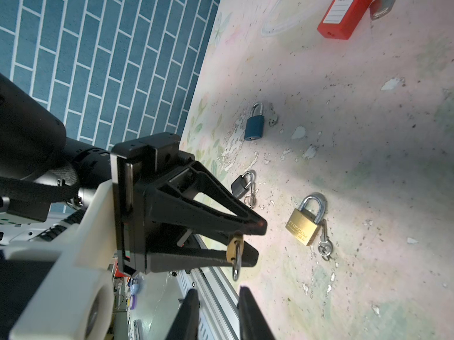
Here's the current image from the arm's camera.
[request] Would sliding the silver key at (325, 245) leftward in the image start closing the horizontal gap to the blue padlock at (254, 123)? Answer in JSON.
[reply] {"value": "yes"}
[request] From the camera's view, does putting your hand on the left side of the blue padlock at (254, 123) and pushing move the blue padlock at (254, 123) toward the silver key at (325, 245)? Answer in JSON.
[reply] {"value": "yes"}
[request] From the camera's view, which side of the gripper, right or left, is opposite the side the small black padlock at (241, 186) is on? Answer in JSON.
[reply] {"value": "left"}
